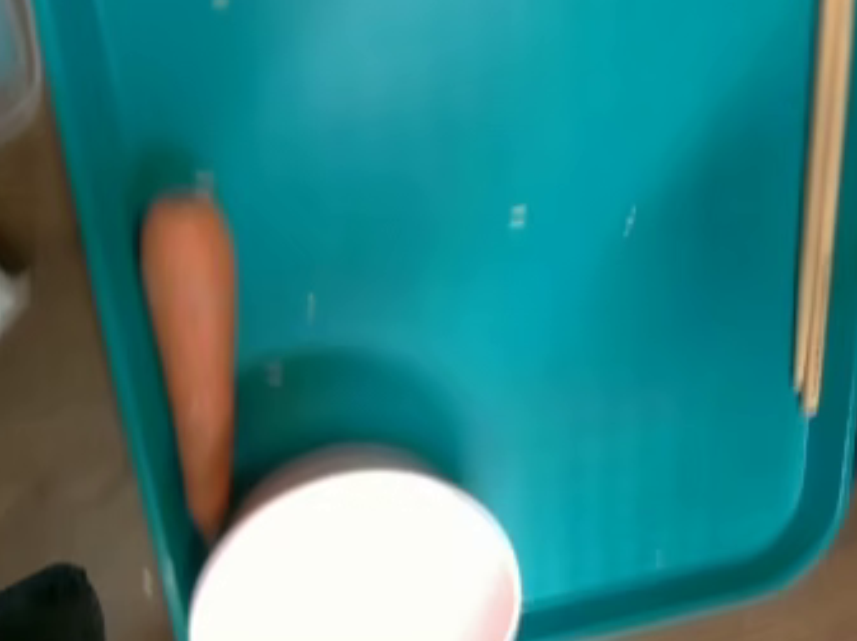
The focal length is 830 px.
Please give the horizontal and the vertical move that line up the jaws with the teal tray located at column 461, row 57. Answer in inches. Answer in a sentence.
The lateral and vertical move bringing the gripper in line with the teal tray is 0.5 inches left and 1.0 inches up.

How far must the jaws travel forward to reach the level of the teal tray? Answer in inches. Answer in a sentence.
Along the tool axis, the teal tray sits beyond the tool tip by 9.1 inches.

